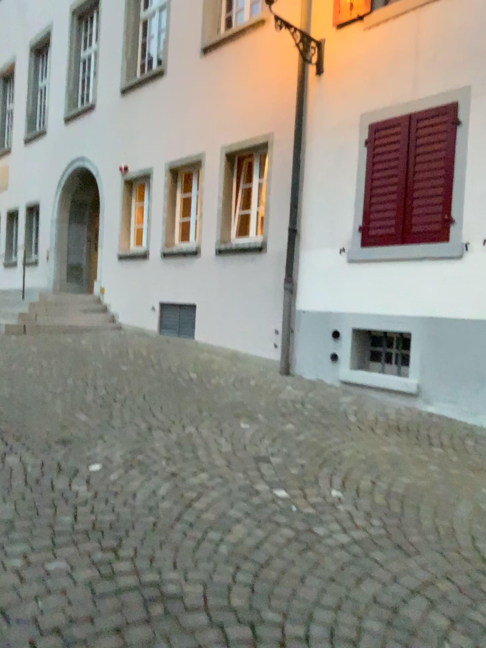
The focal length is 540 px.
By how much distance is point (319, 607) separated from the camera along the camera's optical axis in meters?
2.22

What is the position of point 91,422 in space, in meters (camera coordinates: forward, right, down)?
(4.64, -1.30, 0.91)

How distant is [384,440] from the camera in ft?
15.3

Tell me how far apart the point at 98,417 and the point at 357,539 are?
2741 millimetres

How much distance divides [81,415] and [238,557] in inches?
106

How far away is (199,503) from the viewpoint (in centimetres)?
315

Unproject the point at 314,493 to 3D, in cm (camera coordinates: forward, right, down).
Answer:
(343, 46, 113)

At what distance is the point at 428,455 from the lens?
4.31m

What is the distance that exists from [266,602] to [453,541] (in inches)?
48.6

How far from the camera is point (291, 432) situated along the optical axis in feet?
15.5

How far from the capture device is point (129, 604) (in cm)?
212

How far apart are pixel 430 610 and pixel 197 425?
2756mm

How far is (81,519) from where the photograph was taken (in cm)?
283

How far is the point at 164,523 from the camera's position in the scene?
2852 millimetres

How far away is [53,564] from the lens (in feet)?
7.75

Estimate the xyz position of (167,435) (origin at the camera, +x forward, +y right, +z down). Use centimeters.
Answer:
(443, -62, 98)
